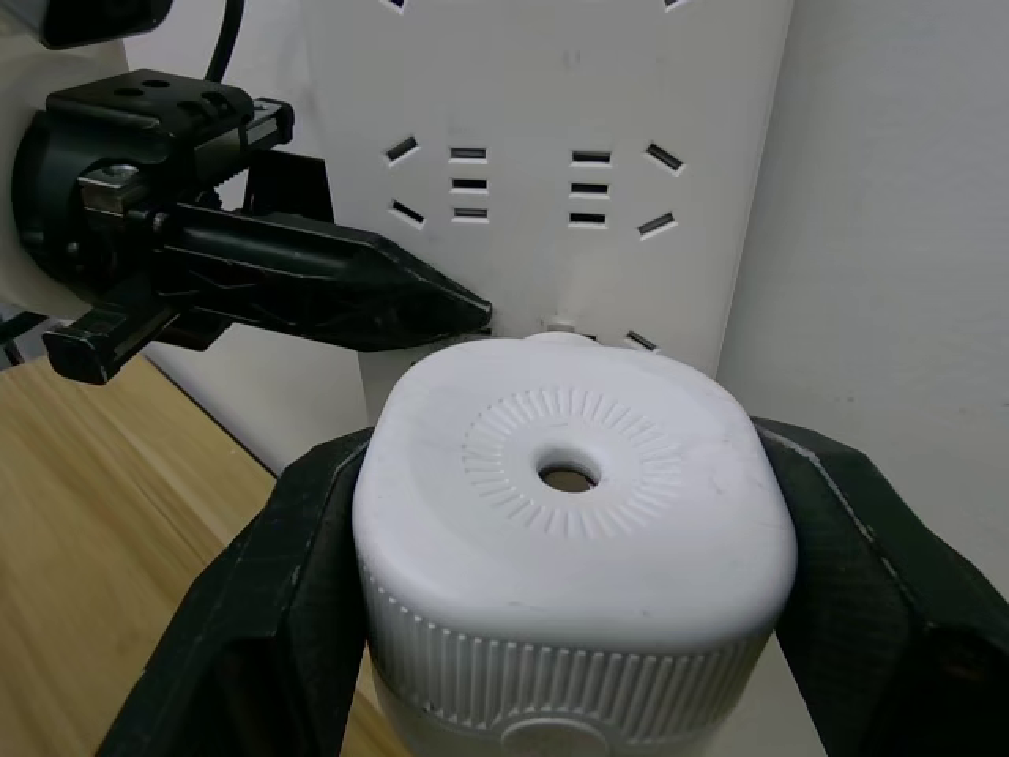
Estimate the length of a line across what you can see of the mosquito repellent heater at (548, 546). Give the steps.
Actual size ≈ 5.2 cm
Opposite edges: (357, 559), (793, 531)
Apparent size = √((793 - 357)² + (559 - 531)²) = 437 px
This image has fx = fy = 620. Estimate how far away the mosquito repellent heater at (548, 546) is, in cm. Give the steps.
Distance = focal length · actual size / apparent size = 620 · 5.2 / 437 = 7.4 cm
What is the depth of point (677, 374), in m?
0.098
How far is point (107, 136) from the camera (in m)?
0.130
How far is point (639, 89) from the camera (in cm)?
11.2
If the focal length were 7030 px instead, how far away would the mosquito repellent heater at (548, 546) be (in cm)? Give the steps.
Distance = focal length · actual size / apparent size = 7030 · 5.2 / 437 = 83.7 cm
